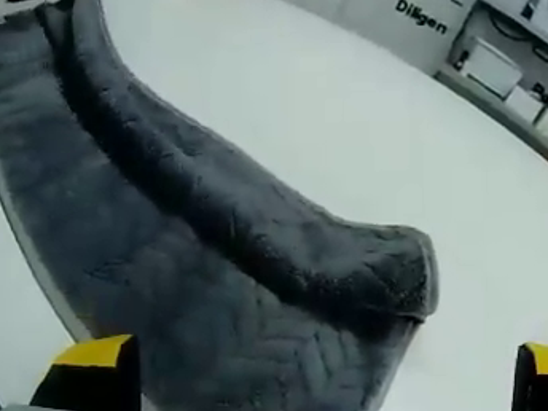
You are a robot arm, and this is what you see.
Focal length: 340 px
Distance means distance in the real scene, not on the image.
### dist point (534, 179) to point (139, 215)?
Somewhere around 0.808 metres.

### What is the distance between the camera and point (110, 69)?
Roughly 0.301 metres from the viewpoint.

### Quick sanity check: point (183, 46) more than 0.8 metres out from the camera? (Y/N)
N

